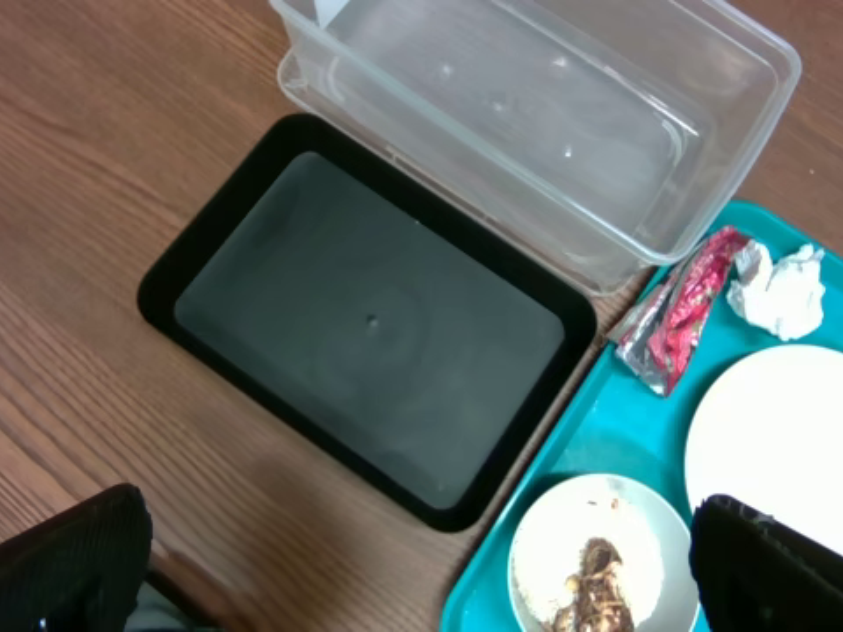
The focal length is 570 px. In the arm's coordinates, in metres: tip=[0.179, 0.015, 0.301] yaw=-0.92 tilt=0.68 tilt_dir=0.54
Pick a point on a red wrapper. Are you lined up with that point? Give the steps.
Red wrapper: pixel (657, 332)
Where the gripper would land if it went straight down: (382, 461)
Gap right in the image: about 0.191 m
Gap up in the image: about 0.089 m
Image right, in the arm's axes = (cos(yaw), sin(yaw)) = (cos(-0.92), sin(-0.92)) = (0.606, -0.796)
Image up, in the arm's axes = (-sin(yaw), cos(yaw)) = (0.796, 0.606)
Move = gap right * image right + gap up * image up = 0.191 * (0.606, -0.796) + 0.089 * (0.796, 0.606) = (0.187, -0.098) m
New position = tip + move = (0.179, 0.015) + (0.187, -0.098) = (0.366, -0.083) m
Length of the move = sqrt(0.187^2 + (-0.098)^2) = 0.211 m
Lined up (within 0.02 m)? 0.211 >= 0.02, so no
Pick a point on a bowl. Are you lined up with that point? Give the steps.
Bowl: pixel (599, 506)
Where the gripper would land if it went straight down: (382, 461)
Gap right in the image: about 0.147 m
Gap up in the image: about -0.029 m
Image right, in the arm's axes = (cos(yaw), sin(yaw)) = (cos(-0.92), sin(-0.92)) = (0.606, -0.796)
Image up, in the arm's axes = (-sin(yaw), cos(yaw)) = (0.796, 0.606)
Move = gap right * image right + gap up * image up = 0.147 * (0.606, -0.796) + (-0.029) * (0.796, 0.606) = (0.066, -0.135) m
New position = tip + move = (0.179, 0.015) + (0.066, -0.135) = (0.245, -0.120) m
Length of the move = sqrt(0.066^2 + (-0.135)^2) = 0.150 m
Lined up (within 0.02 m)? 0.150 >= 0.02, so no
